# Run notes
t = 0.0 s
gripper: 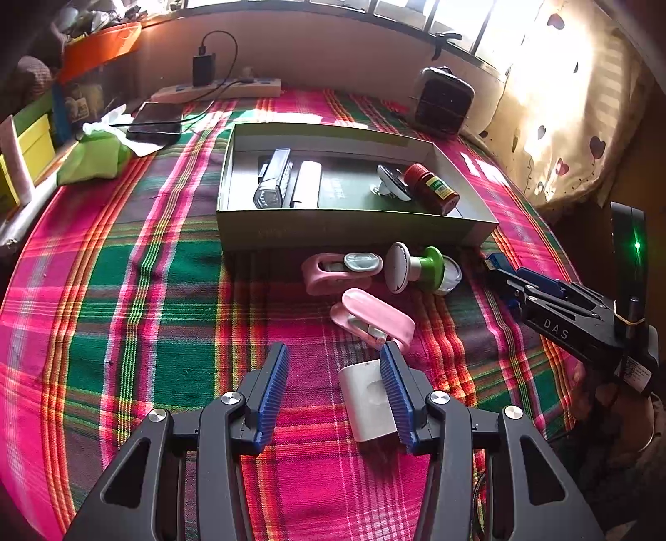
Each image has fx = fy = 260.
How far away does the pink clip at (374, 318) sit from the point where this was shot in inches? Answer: 5
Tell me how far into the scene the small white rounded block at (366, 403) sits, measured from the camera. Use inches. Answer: 4
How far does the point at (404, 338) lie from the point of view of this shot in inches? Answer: 5
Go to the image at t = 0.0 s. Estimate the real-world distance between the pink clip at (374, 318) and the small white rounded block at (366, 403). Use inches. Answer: 2
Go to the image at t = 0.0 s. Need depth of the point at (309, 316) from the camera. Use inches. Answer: 6
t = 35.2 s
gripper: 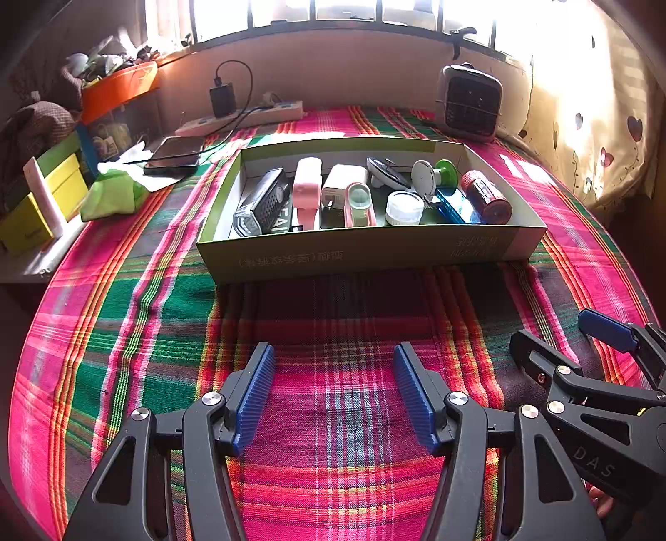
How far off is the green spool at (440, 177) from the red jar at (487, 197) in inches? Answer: 2
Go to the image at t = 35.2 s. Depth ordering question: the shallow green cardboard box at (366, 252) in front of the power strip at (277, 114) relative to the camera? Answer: yes
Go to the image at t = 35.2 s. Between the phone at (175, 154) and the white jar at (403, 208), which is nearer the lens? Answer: white jar
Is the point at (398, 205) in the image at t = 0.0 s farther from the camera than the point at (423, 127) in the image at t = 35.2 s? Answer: no
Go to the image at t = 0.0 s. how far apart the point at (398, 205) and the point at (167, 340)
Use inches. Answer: 9
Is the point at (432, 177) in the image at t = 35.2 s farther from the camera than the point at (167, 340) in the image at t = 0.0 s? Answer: yes
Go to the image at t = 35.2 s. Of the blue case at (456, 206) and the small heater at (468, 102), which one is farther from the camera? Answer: small heater
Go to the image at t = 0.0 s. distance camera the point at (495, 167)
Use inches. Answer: 16
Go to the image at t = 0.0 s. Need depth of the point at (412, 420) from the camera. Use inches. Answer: 3
